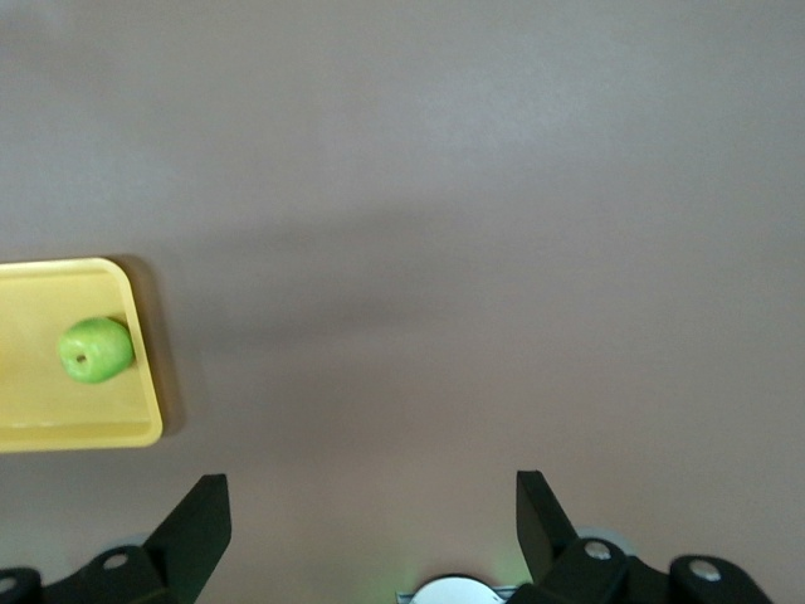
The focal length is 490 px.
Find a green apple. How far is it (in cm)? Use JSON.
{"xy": [96, 351], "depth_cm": 58.7}
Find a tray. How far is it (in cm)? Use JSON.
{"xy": [52, 412], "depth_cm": 69.3}
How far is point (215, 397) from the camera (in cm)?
67.5
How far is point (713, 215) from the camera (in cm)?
57.3
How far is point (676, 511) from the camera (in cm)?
68.9
